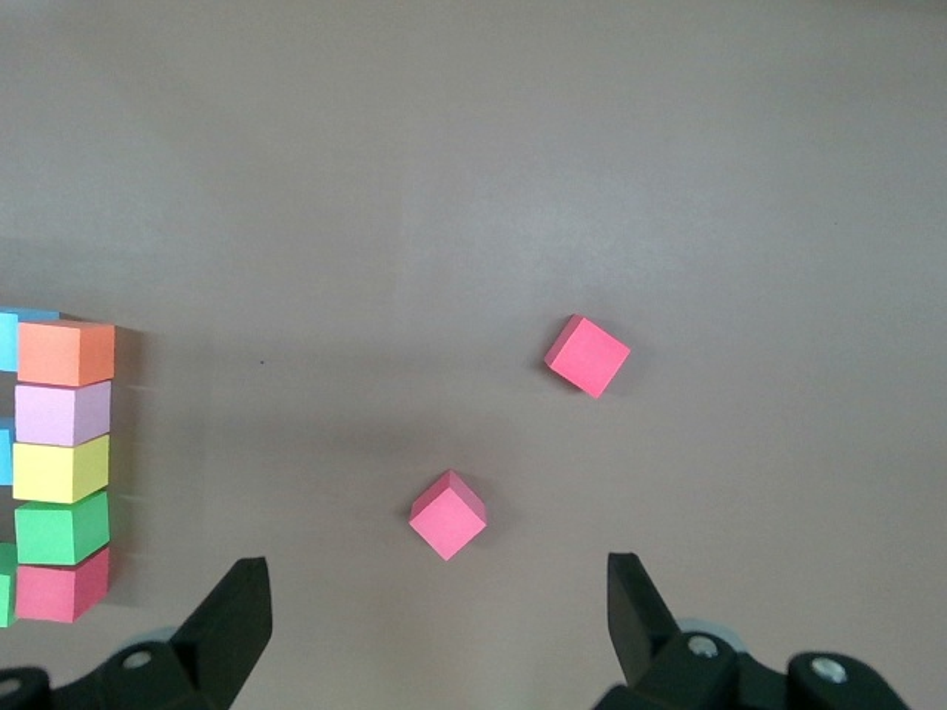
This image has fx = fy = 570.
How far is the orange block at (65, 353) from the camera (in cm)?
57.9
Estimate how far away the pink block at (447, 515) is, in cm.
61.3
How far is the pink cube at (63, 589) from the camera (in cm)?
63.1
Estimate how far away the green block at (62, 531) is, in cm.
62.8
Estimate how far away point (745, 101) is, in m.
0.610
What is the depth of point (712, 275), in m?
0.632
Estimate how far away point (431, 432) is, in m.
0.651
